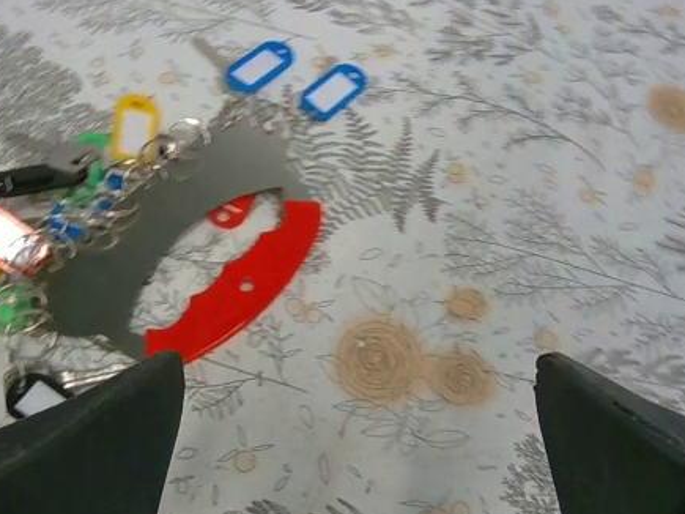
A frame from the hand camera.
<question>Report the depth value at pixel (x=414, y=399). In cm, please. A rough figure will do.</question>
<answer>29 cm</answer>
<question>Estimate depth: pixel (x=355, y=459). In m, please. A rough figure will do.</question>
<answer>0.27 m</answer>
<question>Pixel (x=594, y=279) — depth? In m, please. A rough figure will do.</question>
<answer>0.33 m</answer>
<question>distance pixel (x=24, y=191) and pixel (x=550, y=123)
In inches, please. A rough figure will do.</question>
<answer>12 in</answer>
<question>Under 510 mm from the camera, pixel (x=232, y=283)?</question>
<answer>yes</answer>
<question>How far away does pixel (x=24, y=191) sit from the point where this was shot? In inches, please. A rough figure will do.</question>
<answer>12 in</answer>
